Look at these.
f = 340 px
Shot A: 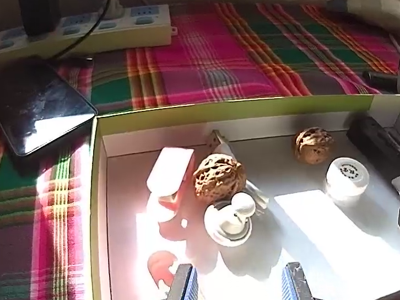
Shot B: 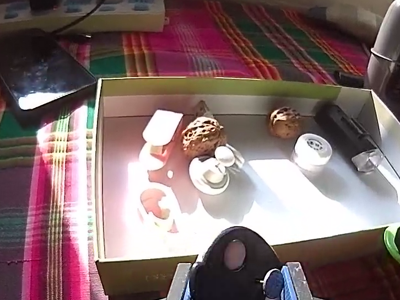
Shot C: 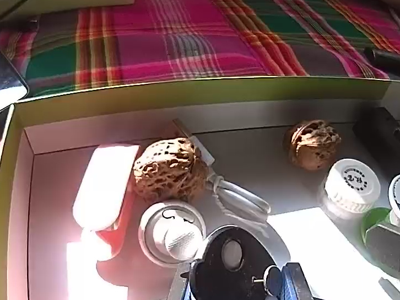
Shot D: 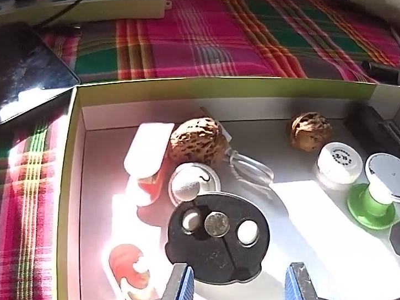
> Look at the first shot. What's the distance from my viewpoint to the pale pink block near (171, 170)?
18.8cm
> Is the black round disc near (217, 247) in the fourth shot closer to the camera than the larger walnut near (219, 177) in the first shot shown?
yes
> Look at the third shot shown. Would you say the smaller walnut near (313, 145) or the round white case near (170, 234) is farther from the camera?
the smaller walnut
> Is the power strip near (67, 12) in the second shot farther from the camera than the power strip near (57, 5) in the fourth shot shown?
yes
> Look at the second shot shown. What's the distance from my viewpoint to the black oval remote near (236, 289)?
11.0cm
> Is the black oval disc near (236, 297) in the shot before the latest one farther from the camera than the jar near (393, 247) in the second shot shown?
no
